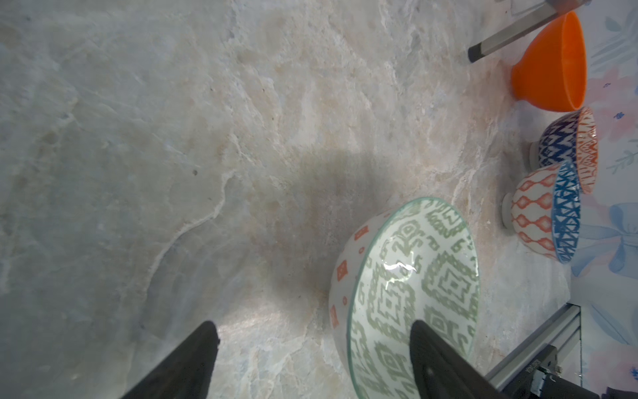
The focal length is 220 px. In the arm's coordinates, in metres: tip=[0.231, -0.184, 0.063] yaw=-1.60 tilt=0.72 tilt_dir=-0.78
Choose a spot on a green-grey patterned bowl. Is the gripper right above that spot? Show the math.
Green-grey patterned bowl: pixel (415, 283)
Where the gripper would land: (273, 293)
Gap right in the image ≈ 0.105 m
Gap up in the image ≈ -0.004 m
Image right, in the arm's axes = (cos(yaw), sin(yaw)) = (cos(-1.60), sin(-1.60)) = (-0.029, -1.000)
Image up, in the arm's axes = (-sin(yaw), cos(yaw)) = (1.000, -0.029)
Move = gap right * image right + gap up * image up = 0.105 * (-0.029, -1.000) + (-0.004) * (1.000, -0.029) = (-0.007, -0.105) m
Target = tip + move = (0.231, -0.184) + (-0.007, -0.105) = (0.224, -0.289) m
Length of the move = sqrt((-0.007)^2 + (-0.105)^2) = 0.105 m
Lined up (within 0.02 m)? 0.105 >= 0.02, so no
